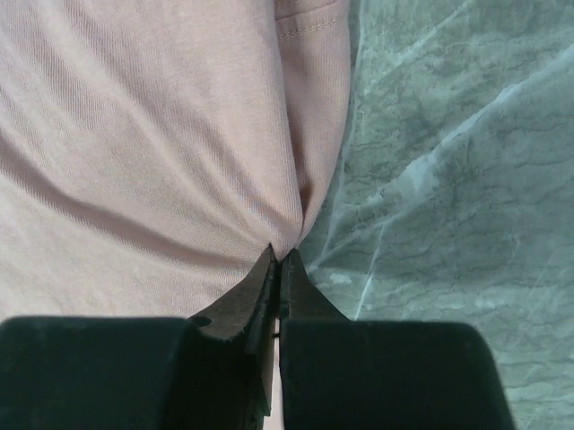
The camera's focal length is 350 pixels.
[INFO] the spot at pixel (213, 143) depth: 5.2 inches
[INFO] far object the spot at pixel (552, 33) vs the spot at pixel (91, 39): the spot at pixel (91, 39)
[INFO] camera-to-spot at pixel (429, 253) distance: 5.4 inches
[INFO] Euclidean the spot at pixel (146, 291)–the spot at pixel (429, 253): 5.2 inches
